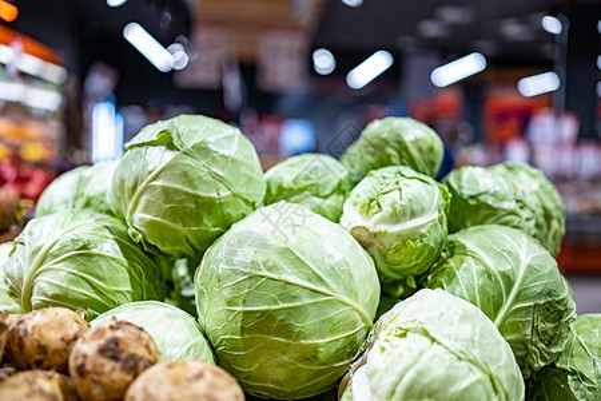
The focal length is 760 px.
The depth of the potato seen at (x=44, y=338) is 85.1 cm.
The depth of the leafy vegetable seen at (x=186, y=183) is 90.6 cm.
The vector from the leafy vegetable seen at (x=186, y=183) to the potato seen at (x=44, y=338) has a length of 23.6 cm.
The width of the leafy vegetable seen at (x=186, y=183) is 17.6 cm.
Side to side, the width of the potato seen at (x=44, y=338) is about 7.3 cm.
